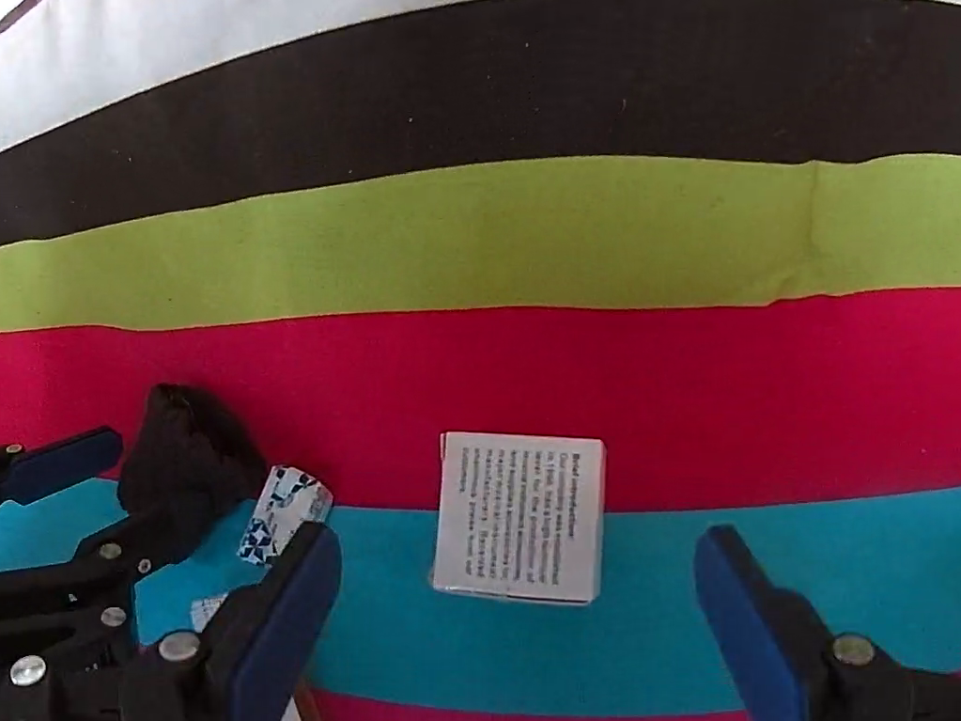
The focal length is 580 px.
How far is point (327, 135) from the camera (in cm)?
14.2
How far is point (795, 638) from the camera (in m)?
0.076
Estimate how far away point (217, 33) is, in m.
0.125
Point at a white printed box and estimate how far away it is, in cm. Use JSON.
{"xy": [520, 517], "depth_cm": 13.8}
